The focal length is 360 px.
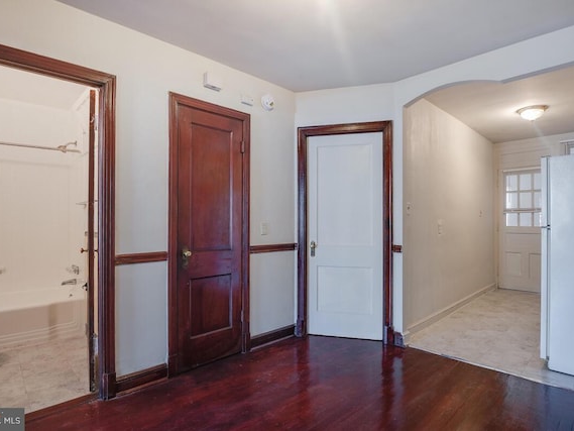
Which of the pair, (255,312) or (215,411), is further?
(255,312)

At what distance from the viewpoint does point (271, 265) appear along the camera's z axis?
3400 millimetres

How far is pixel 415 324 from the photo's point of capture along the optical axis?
3625 millimetres

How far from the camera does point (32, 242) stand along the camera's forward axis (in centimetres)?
383

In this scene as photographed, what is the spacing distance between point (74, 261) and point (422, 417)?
3.73 metres

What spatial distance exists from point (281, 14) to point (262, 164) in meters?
1.37

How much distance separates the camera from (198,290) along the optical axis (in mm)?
2806

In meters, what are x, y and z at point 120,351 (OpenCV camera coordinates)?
(-1.12, 0.91, 2.36)

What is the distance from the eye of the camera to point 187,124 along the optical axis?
8.90 ft

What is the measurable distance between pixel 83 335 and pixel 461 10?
4.18 meters

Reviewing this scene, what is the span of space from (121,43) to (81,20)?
0.84 feet

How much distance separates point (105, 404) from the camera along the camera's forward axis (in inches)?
86.7

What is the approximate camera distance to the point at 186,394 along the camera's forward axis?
2361 millimetres

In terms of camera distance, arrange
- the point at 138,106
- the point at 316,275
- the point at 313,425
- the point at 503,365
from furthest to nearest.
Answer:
the point at 316,275
the point at 503,365
the point at 138,106
the point at 313,425

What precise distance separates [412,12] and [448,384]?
250 cm

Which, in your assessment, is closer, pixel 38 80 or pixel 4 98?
pixel 38 80

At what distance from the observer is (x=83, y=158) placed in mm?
3688

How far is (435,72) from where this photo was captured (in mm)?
3101

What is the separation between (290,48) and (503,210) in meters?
5.10

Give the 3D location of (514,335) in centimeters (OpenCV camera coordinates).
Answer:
(229, 121, 364)

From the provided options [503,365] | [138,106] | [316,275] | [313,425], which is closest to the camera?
[313,425]

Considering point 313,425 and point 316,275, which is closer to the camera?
point 313,425

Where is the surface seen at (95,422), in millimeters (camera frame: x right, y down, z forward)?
(-1096, 1182, 2002)
